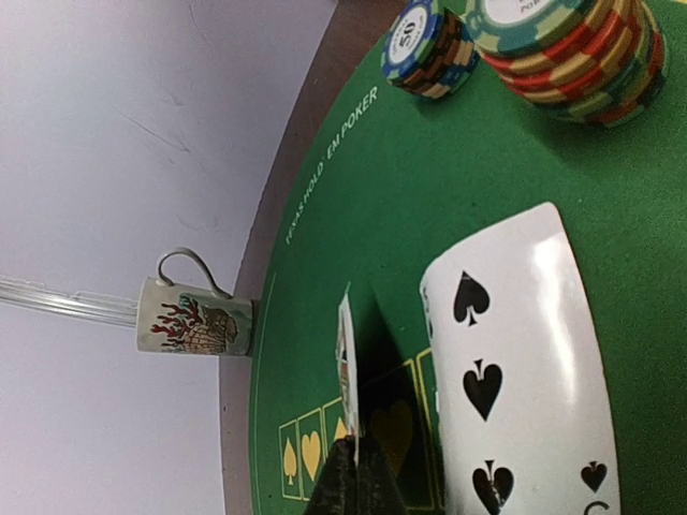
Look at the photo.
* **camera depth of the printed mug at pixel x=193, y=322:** 38 cm
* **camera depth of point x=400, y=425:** 13 cm
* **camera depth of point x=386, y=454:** 13 cm
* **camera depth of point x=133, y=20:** 34 cm
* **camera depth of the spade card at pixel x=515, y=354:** 8 cm
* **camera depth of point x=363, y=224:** 18 cm
